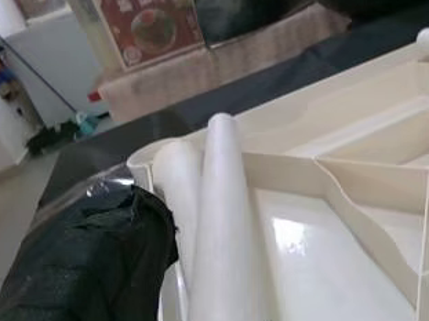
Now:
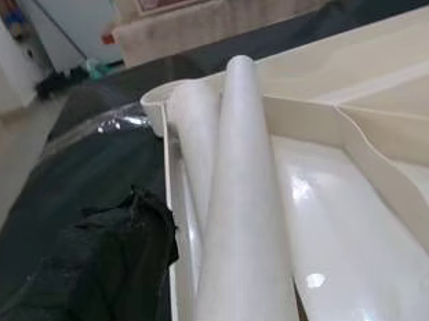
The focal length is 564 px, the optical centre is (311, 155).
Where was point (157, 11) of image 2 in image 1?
[141, 66]
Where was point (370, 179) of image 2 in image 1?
[350, 229]
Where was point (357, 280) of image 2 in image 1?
out of view
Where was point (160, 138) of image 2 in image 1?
hidden
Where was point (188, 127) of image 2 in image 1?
[173, 187]
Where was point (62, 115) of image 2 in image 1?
[52, 179]
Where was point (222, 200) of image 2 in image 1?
[205, 268]
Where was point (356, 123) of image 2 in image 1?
[334, 173]
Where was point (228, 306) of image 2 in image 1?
out of view
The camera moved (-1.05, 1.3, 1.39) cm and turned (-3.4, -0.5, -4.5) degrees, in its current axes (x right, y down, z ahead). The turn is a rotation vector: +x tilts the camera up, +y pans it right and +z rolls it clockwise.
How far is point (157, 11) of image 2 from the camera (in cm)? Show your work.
In image 1: (141, 66)
Lens distortion: small
Without the rotation = (141, 66) rotated by (3.4, 0.5, 4.5) degrees = (153, 19)
Parallax in y = 19 - 11 = 8 px, too small to triangulate
Depth by eye ≈ 114.2 cm
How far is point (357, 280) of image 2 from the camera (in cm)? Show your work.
In image 1: out of view, so can't triangulate
Depth by eye ≈ 25.9 cm
